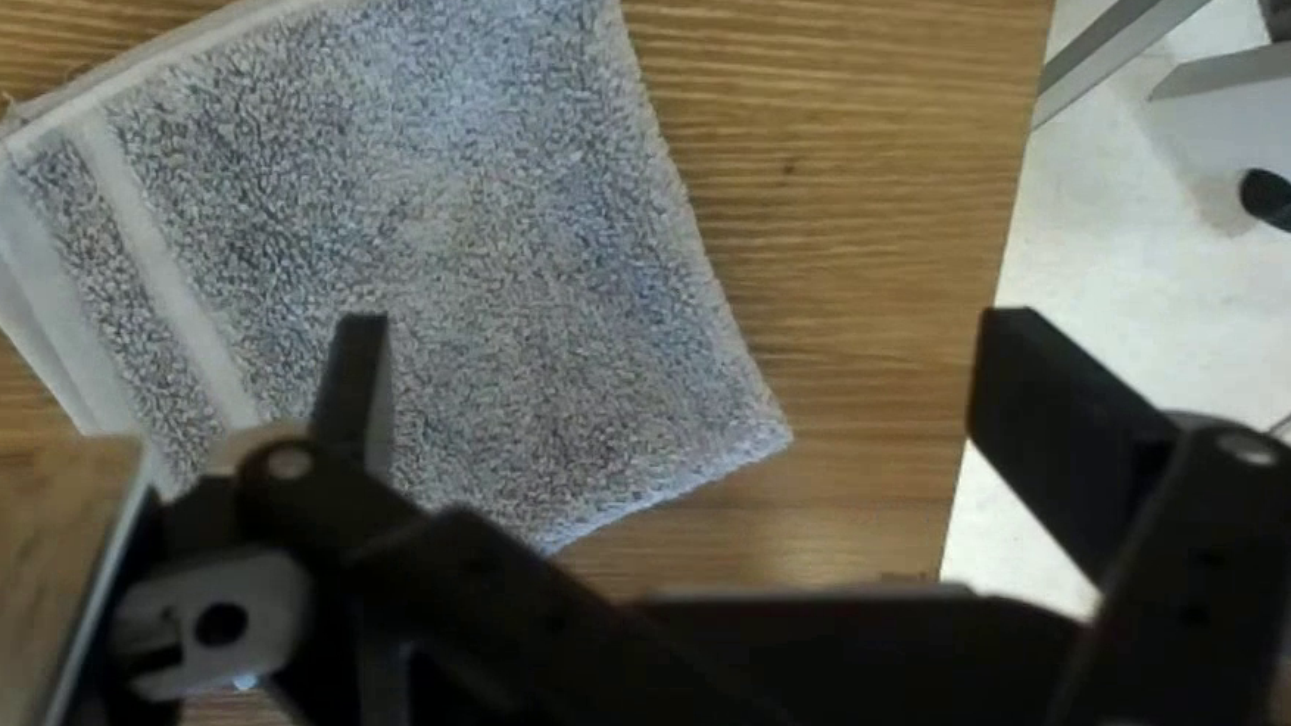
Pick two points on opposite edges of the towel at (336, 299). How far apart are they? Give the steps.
True span ≈ 18.0 cm
Opposite edges: (69, 414), (669, 157)
Apparent span = √((669 − 69)² + (414 − 157)²) = 653 px
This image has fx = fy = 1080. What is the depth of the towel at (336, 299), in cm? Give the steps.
Depth = focal length × true span / apparent span = 1080 × 18.0 / 653 = 29.8 cm
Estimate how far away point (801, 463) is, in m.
0.35
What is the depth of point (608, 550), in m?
0.35
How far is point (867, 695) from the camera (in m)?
0.08
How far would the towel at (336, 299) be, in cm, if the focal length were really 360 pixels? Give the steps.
Depth = focal length × true span / apparent span = 360 × 18.0 / 653 = 9.9 cm
